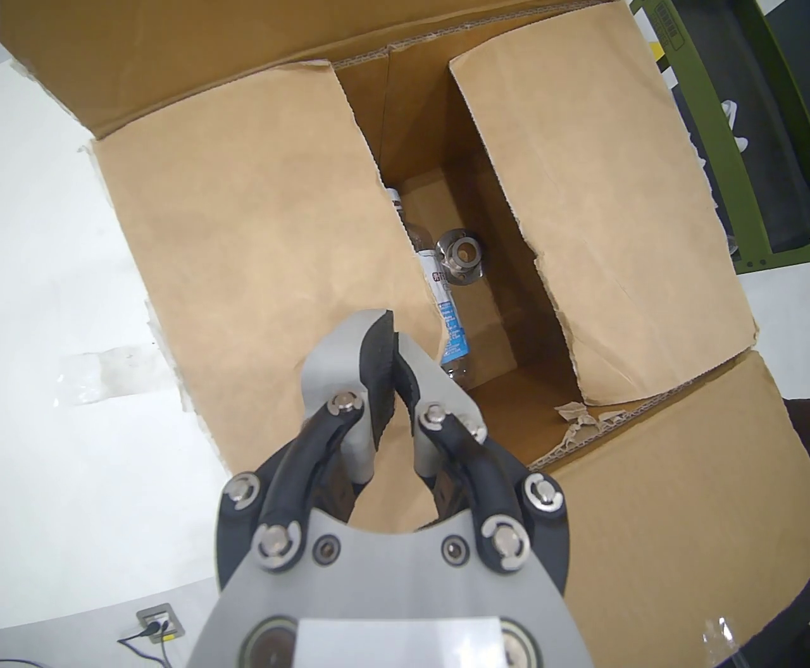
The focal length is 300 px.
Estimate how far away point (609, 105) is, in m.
0.163
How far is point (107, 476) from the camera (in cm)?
27.5
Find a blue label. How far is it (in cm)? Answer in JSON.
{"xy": [457, 348], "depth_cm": 25.5}
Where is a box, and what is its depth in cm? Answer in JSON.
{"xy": [257, 216], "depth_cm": 13.8}
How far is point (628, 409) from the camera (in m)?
0.163
